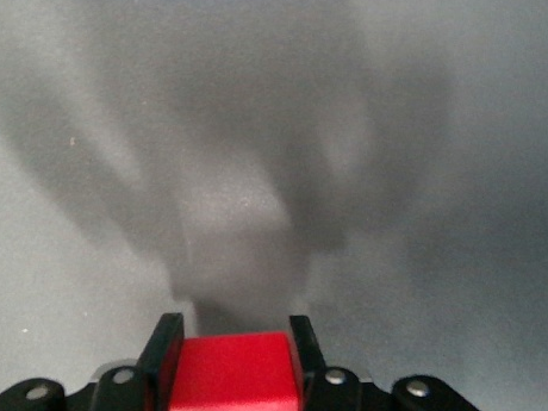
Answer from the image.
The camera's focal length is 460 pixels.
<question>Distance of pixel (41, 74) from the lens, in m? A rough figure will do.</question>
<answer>0.13</answer>
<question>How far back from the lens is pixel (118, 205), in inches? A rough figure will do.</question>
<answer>6</answer>
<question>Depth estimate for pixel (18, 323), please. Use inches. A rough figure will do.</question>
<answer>6</answer>
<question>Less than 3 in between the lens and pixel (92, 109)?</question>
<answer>No.</answer>
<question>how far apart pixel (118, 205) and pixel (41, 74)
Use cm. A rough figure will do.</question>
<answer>5</answer>
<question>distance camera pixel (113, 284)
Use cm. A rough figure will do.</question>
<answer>16</answer>
